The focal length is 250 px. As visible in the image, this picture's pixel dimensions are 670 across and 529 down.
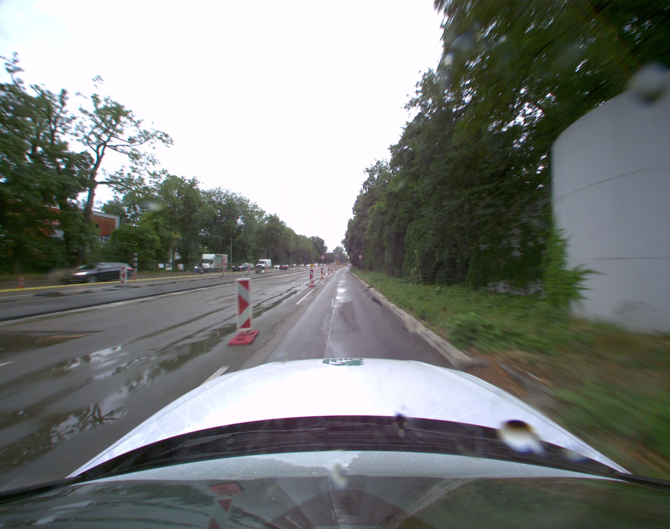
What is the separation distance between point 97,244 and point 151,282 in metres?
10.8

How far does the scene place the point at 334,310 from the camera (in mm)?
8330

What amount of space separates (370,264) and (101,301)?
3440 centimetres

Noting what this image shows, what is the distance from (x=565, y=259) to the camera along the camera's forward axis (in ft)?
19.3

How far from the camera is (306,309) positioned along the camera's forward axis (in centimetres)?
858

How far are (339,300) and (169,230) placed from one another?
1458 inches

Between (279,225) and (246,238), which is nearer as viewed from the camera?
(246,238)

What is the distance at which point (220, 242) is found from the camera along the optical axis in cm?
4567

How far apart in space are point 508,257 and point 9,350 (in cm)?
1533

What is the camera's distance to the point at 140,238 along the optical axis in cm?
2902

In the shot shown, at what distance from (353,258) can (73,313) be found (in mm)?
66806

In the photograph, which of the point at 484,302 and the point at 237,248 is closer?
the point at 484,302

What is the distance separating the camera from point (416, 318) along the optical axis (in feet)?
21.0

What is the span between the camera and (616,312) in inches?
184

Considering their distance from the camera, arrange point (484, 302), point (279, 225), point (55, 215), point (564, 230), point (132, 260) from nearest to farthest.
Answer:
1. point (564, 230)
2. point (484, 302)
3. point (55, 215)
4. point (132, 260)
5. point (279, 225)

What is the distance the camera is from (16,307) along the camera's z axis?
821cm

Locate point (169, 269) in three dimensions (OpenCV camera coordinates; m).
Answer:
(-23.87, 0.90, 35.16)

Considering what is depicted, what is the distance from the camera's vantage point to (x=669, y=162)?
4063mm

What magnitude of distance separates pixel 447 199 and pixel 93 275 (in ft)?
76.9

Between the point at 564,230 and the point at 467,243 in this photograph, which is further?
the point at 467,243

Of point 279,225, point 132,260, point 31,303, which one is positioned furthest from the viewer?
point 279,225

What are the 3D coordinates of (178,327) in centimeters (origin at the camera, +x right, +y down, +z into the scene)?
(-390, 154, 606)

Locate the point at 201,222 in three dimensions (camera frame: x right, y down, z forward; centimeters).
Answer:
(-2514, -722, 4557)
